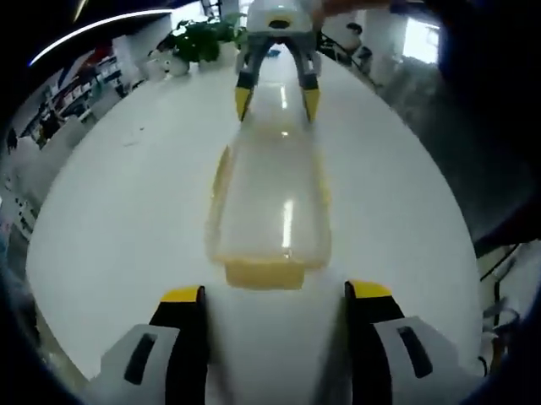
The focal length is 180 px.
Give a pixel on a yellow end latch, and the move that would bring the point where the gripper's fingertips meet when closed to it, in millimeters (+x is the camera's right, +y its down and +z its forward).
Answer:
(262, 272), offset (-8, 7, 15)

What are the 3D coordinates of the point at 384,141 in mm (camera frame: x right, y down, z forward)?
(178, -101, 243)

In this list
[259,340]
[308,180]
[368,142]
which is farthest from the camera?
[368,142]

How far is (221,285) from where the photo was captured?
136 mm

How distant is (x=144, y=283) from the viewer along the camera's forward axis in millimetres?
131

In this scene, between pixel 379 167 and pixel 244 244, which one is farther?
pixel 379 167

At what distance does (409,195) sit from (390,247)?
8.6 cm

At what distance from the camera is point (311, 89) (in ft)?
0.61

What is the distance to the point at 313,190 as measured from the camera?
0.616 feet

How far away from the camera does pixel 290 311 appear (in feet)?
0.40

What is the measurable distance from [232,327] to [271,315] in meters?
0.03

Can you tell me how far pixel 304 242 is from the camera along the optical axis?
155 millimetres

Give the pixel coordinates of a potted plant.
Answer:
[196,38]

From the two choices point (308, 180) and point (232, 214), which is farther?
point (308, 180)

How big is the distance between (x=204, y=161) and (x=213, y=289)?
0.16m

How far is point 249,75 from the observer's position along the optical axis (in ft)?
0.59

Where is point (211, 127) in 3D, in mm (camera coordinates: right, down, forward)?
(-108, -127, 271)

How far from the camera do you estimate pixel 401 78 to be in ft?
0.96

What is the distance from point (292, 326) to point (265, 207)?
0.373 feet

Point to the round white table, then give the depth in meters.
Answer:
(128,212), 0.180 meters

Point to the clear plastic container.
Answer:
[270, 207]
